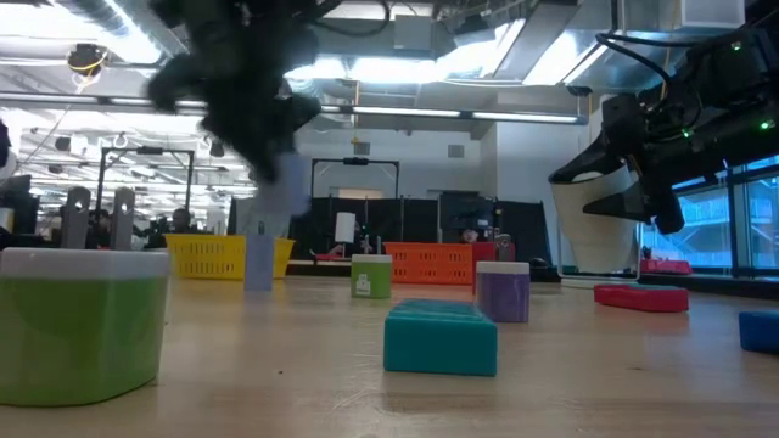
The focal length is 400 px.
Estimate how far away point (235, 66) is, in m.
0.351
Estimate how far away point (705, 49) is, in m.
0.408
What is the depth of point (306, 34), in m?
0.353
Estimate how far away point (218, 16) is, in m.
0.364
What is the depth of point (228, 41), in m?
0.360
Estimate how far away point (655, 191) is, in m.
0.481
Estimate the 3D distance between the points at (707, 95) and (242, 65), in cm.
46.5
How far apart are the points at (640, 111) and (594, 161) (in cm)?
9.2
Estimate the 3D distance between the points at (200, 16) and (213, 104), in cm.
9.2
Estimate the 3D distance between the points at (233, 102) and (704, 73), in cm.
46.8
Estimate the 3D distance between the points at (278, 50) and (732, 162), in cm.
45.7
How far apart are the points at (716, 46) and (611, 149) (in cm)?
13.4
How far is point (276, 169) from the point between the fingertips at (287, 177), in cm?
1.9
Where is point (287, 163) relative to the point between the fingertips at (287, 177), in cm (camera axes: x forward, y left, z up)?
1.4, 0.4, 1.5
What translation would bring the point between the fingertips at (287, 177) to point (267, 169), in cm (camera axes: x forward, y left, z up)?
-1.5, 1.5, 0.5
